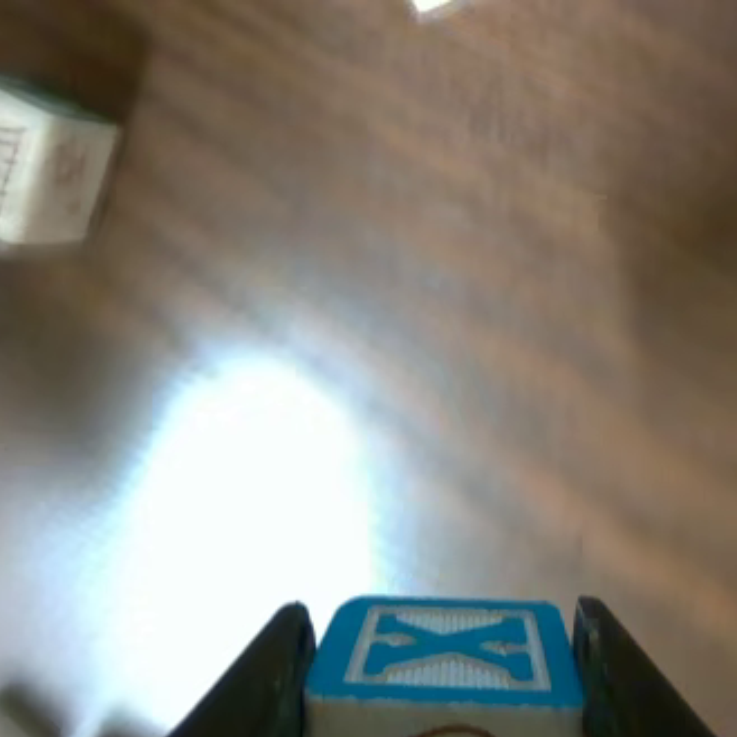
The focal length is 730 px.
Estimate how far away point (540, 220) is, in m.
0.172
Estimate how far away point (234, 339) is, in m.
0.190
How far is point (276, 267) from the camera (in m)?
0.184
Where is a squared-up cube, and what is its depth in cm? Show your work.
Position in the image: (442, 686)
Edges: (305, 702), (581, 702)
Size in pixels = 581 - 305 = 276 px
Actual size ~ 2.9 cm
Depth = focal length * actual size / size in pixels = 730 * 2.9 / 276 = 7.7 cm
